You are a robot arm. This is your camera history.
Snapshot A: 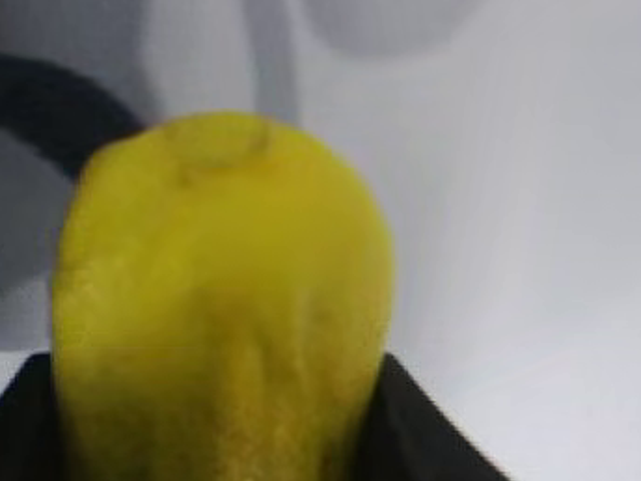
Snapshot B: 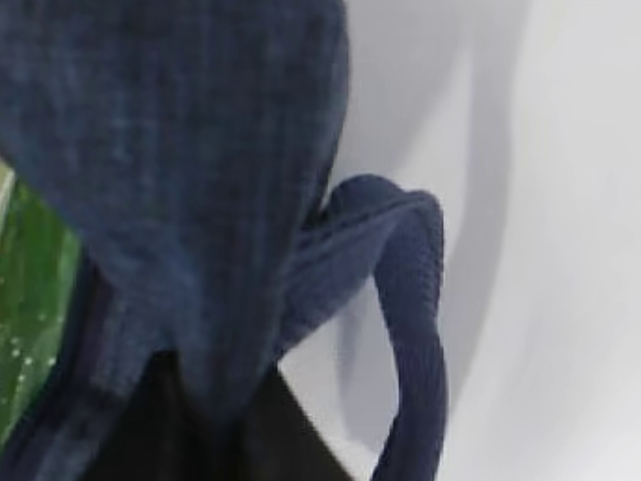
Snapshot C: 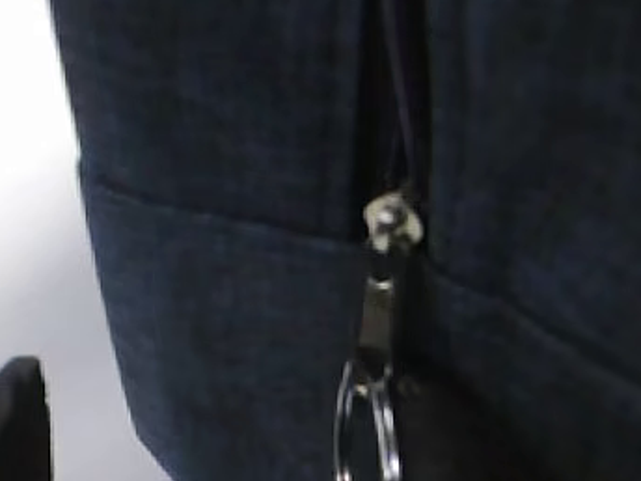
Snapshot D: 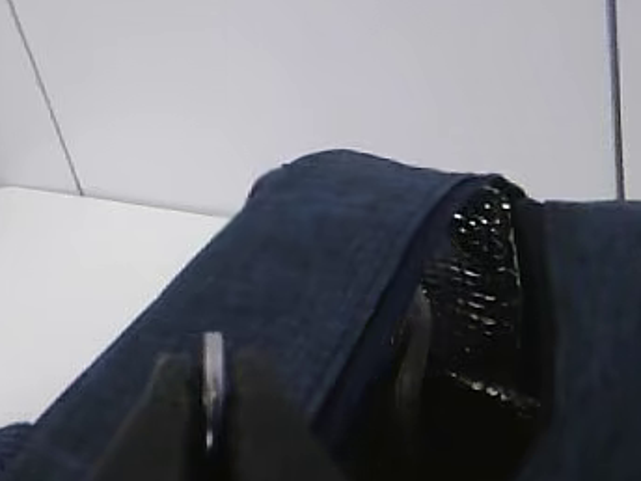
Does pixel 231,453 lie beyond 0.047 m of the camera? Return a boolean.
true
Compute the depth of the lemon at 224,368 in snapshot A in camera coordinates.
0.101 m or so.
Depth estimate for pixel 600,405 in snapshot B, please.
I'd say 0.234 m.
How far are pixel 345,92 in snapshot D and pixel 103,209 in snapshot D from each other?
roughly 0.253 m
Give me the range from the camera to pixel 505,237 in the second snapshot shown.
0.235 m.
